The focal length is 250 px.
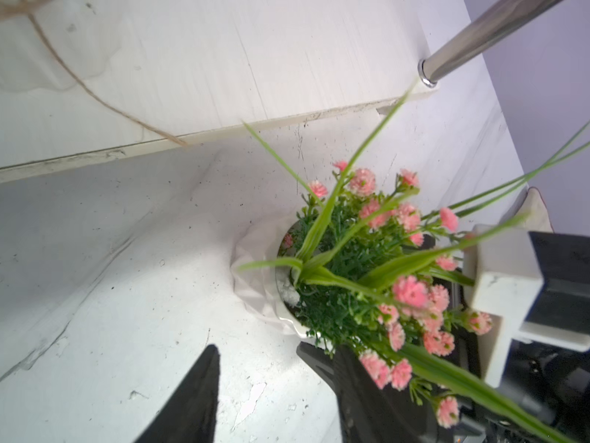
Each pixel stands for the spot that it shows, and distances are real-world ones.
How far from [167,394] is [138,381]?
2.3 cm

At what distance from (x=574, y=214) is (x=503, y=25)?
19.06 inches

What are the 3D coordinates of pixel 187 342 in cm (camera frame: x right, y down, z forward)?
(-8.5, 8.9, 19.2)

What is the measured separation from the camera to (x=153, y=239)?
7.53 inches

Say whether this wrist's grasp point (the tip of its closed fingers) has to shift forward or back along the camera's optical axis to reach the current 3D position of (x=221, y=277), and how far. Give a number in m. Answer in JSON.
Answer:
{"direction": "forward", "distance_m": 0.116}

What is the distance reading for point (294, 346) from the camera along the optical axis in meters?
0.234

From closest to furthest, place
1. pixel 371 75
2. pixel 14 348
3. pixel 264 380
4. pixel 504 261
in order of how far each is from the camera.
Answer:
pixel 504 261
pixel 14 348
pixel 264 380
pixel 371 75

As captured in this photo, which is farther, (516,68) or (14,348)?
(516,68)

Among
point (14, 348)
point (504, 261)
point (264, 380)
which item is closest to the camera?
point (504, 261)

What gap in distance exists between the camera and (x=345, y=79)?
0.224 meters

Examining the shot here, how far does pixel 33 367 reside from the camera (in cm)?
15.0

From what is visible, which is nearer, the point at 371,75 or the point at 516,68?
the point at 371,75

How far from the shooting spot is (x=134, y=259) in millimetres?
183

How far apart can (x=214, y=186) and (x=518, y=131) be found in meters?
0.613

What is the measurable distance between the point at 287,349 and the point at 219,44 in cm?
23.9

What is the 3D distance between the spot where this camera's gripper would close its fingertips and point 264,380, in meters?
0.146

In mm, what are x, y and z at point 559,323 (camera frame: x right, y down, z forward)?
(109, 39, 109)

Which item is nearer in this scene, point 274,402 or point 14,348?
point 14,348

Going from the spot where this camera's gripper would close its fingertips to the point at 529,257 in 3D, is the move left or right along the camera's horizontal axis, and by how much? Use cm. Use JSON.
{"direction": "right", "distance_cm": 10.4}

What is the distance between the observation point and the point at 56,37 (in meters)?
0.127

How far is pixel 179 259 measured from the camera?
0.650ft

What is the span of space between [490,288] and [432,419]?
3.13 inches

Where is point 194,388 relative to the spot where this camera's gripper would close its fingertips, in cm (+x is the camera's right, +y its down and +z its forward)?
(-2.4, -0.4, -2.5)

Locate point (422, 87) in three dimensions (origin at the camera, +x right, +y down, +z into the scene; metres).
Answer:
(0.137, -0.136, 0.276)

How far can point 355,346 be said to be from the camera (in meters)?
0.113

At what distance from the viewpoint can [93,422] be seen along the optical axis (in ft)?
0.524

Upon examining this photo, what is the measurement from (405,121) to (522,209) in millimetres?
282
